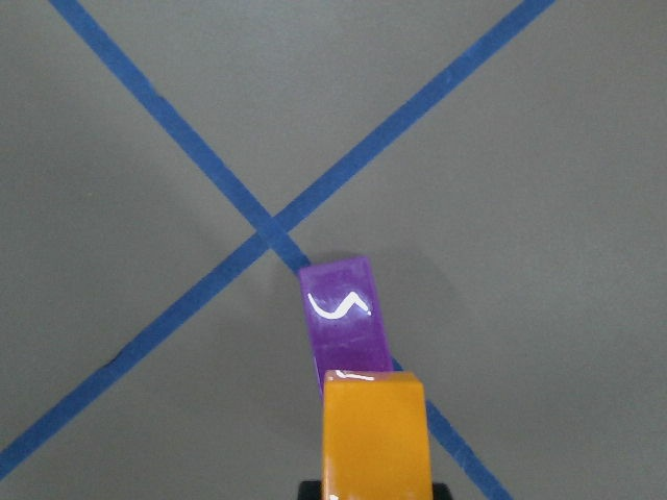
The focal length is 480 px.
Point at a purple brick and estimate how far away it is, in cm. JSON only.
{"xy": [344, 324], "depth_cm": 19.5}
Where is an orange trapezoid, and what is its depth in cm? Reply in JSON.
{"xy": [375, 431], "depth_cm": 14.1}
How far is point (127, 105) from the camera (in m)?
0.223
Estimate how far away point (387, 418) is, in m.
0.142
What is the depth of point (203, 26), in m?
0.223
